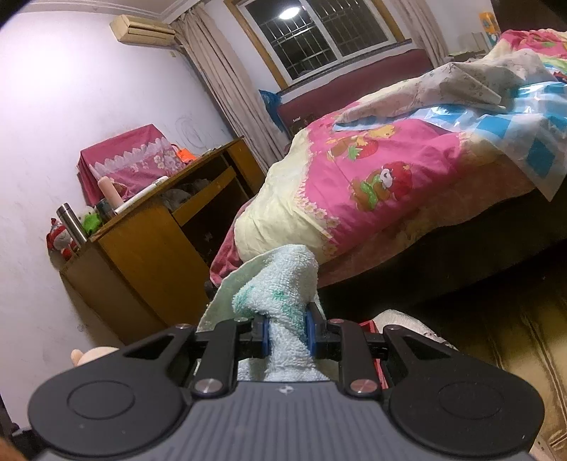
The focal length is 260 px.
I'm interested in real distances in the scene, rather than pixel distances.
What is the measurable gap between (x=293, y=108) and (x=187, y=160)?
134.7 cm

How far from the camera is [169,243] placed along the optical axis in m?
0.92

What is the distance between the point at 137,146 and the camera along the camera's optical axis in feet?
4.27

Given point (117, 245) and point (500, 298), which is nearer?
point (500, 298)

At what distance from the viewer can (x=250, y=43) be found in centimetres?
224.8

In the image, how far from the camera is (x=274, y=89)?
2.50 metres

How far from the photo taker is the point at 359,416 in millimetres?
46

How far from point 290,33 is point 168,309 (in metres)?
3.01

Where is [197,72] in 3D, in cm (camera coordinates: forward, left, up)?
(239.4, 100.5, 197.4)

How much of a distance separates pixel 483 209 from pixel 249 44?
296.0 centimetres

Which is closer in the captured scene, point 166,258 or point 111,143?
point 166,258

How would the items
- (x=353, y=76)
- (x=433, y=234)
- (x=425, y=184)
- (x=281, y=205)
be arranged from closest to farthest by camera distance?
(x=425, y=184)
(x=433, y=234)
(x=281, y=205)
(x=353, y=76)

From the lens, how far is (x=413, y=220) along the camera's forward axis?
0.40 metres

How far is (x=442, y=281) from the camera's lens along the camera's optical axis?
452 mm

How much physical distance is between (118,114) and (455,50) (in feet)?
10.29

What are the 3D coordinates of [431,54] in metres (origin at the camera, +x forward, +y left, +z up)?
(1.812, -1.447, 1.924)

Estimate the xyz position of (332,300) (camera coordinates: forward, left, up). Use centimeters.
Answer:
(51.0, -9.0, -10.6)

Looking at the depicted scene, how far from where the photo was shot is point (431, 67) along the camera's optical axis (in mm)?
1869

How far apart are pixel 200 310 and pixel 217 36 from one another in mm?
2775

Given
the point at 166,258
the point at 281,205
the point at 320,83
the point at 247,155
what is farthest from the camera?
the point at 320,83

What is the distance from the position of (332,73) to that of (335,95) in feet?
1.13

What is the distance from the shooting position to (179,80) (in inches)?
80.88

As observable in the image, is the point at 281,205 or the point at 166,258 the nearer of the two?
the point at 281,205
